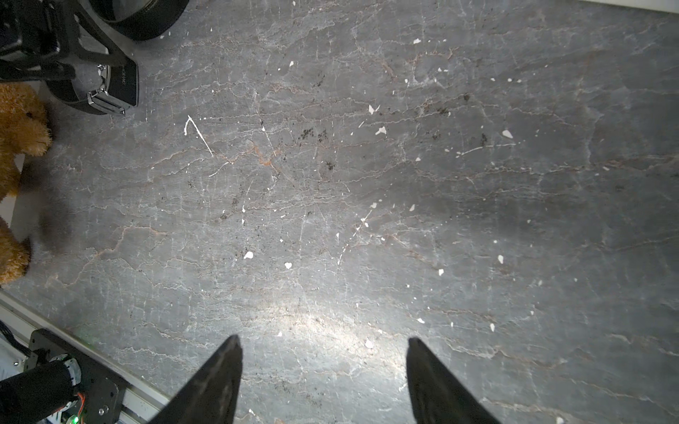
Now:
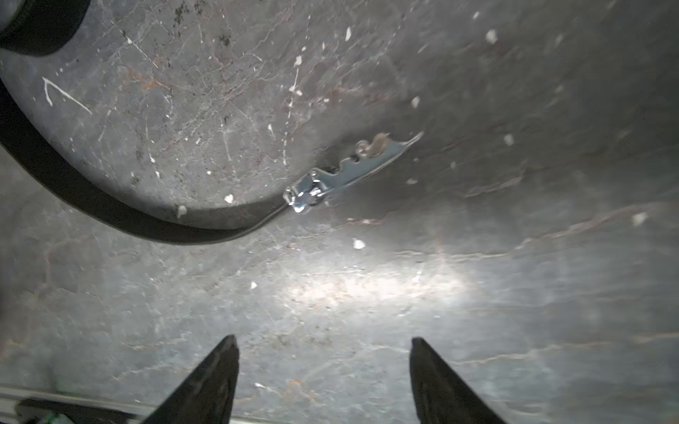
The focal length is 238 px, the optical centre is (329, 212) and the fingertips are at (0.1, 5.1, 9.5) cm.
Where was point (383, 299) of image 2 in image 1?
[372, 391]
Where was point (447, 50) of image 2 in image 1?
[471, 251]
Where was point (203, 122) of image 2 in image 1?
[292, 206]
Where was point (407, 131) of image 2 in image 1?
[429, 287]
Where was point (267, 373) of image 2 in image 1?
[262, 405]
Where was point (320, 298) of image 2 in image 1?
[326, 368]
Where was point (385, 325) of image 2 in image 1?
[366, 411]
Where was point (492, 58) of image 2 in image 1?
[497, 271]
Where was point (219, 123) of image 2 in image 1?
[303, 213]
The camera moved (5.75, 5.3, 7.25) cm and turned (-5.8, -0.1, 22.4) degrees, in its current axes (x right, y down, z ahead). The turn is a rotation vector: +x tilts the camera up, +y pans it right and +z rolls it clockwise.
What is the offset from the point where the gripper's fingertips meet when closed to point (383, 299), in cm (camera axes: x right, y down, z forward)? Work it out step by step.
Same point in image 1: (372, 391)
Lens distortion: small, but non-square pixels can throw off triangulation
Depth by eye ≈ 17.8 cm
Right of the camera ≈ 4.0 cm
Down from the camera ≈ 6.1 cm
From the fingertips = (right, down, depth) − fingertips = (4.0, 6.1, 17.8) − (0.1, 5.1, 9.5) = (3.9, 1.0, 8.3) cm
Would the fingertips close on that exact spot? no
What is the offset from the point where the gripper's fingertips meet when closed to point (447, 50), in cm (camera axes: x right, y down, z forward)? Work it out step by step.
Same point in image 1: (471, 251)
Lens distortion: small, but non-square pixels can throw off triangulation
Depth by eye ≈ 14.7 cm
Right of the camera ≈ 7.3 cm
Down from the camera ≈ -9.4 cm
From the fingertips = (right, down, depth) − fingertips = (7.3, -9.4, 14.7) − (0.1, 5.1, 9.5) = (7.2, -14.5, 5.2) cm
Would the fingertips close on that exact spot? no
